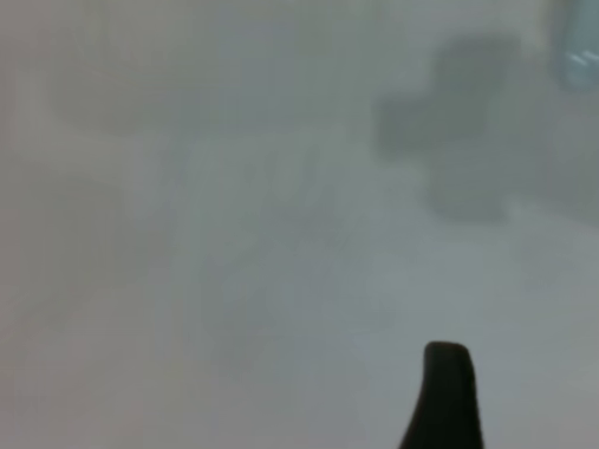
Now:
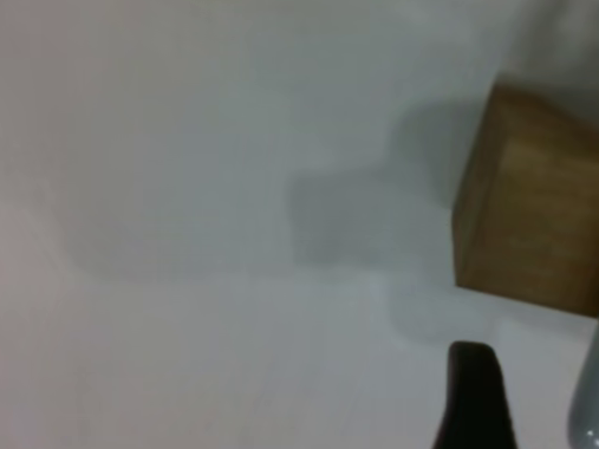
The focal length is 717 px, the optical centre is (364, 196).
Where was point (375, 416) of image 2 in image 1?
[414, 156]
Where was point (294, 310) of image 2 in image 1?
[354, 57]
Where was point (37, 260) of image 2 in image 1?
[157, 14]
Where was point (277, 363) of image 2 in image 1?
[338, 107]
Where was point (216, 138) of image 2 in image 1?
out of view
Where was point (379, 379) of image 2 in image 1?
[419, 121]
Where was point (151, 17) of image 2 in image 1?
out of view
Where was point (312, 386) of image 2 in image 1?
[365, 129]
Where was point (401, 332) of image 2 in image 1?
[437, 76]
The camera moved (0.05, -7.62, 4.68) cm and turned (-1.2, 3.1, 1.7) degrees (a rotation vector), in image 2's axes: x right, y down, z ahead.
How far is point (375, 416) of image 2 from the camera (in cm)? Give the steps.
Same point in image 1: (414, 156)
Lens distortion: small
Corrected for the turn = (414, 156) rotated by (1.2, -3.1, -1.7) degrees = (374, 140)
Parallax in y = 140 − 416 = -276 px
Pixels from centre = 140 − 196 = -56 px
Depth = (focal length × move down − pixels from centre × move ahead) / parallax = (717 × (-7.62) − (-56) × 4.68) / (-276) = (-5463.54 − (-262.08)) / (-276) = -5201.46 / (-276) = 18.8 cm
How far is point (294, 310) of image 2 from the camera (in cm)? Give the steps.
Same point in image 1: (354, 57)
Lens distortion: small
Corrected for the turn = (354, 57) rotated by (1.2, -3.1, -1.7) degrees = (311, 42)
Parallax in y = 42 − 310 = -268 px
Pixels from centre = 42 − 196 = -154 px
Depth = (focal length × move down − pixels from centre × move ahead) / parallax = (717 × (-7.62) − (-154) × 4.68) / (-268) = (-5463.54 − (-720.72)) / (-268) = -4742.82 / (-268) = 17.7 cm
